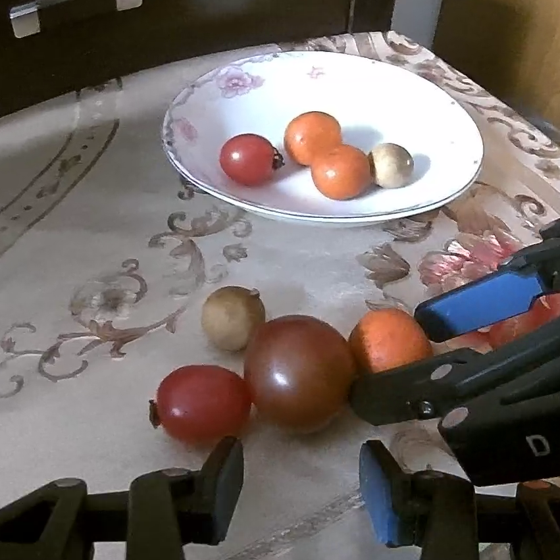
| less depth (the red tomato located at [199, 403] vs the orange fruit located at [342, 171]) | The red tomato |
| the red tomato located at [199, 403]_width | 0.037 meters |
